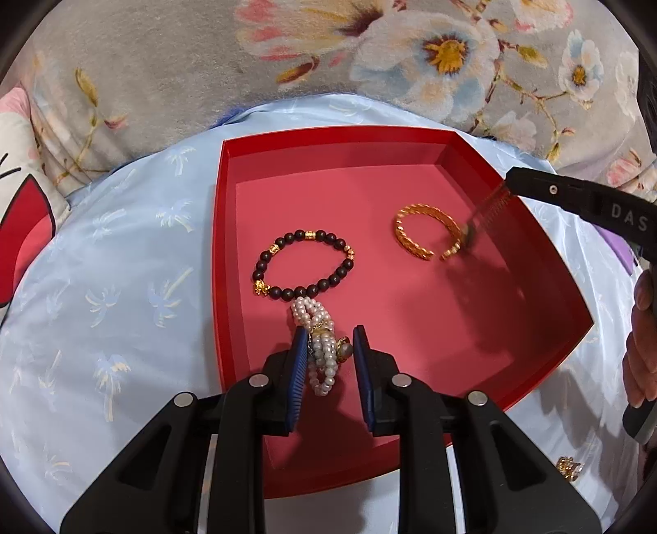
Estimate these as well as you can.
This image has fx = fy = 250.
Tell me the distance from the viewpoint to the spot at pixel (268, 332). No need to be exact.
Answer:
0.14m.
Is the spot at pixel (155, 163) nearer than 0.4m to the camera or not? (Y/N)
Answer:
Y.
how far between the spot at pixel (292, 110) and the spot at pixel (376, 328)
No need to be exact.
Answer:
0.27m.
